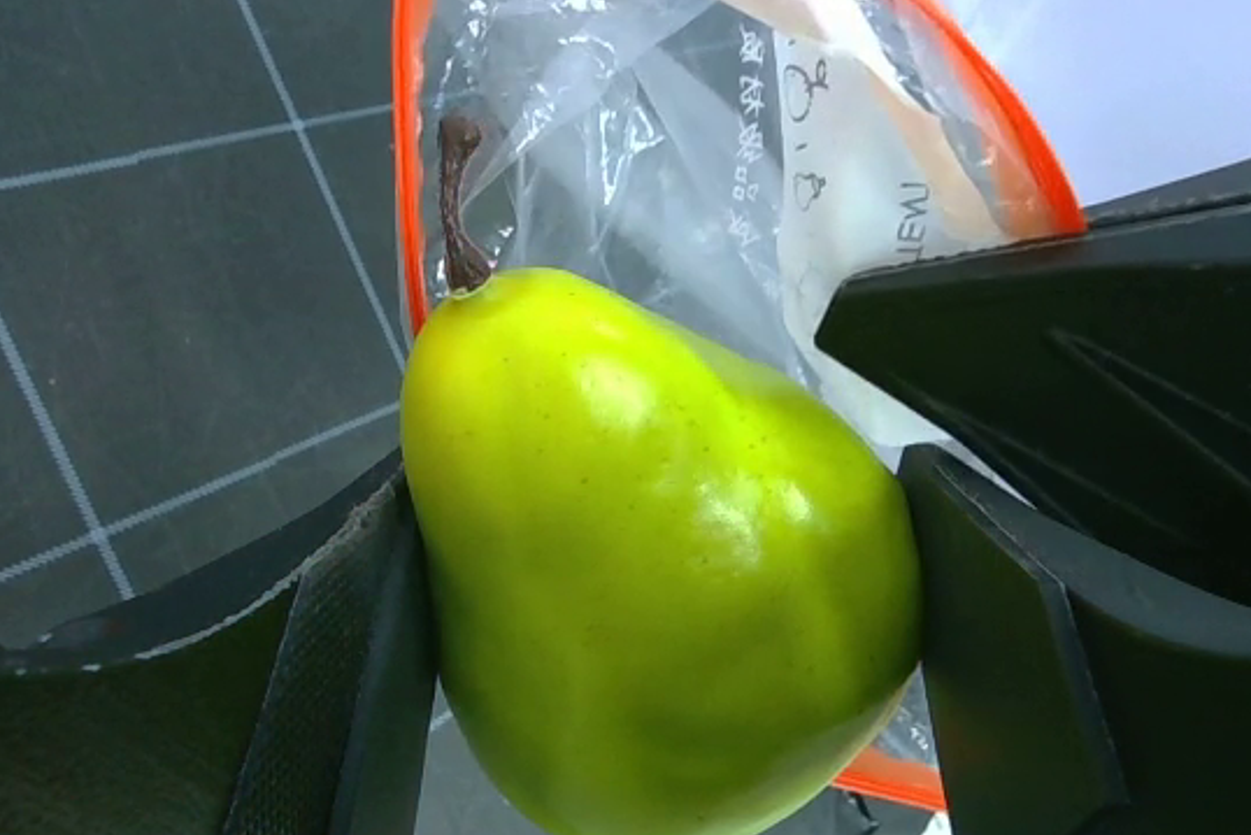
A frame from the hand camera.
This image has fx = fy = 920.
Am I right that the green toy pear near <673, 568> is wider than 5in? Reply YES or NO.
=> NO
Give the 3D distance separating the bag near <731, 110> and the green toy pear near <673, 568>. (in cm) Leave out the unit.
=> 6.6
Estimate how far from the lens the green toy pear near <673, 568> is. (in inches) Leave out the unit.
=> 4.1
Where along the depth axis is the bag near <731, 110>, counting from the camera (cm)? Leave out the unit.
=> 13.2
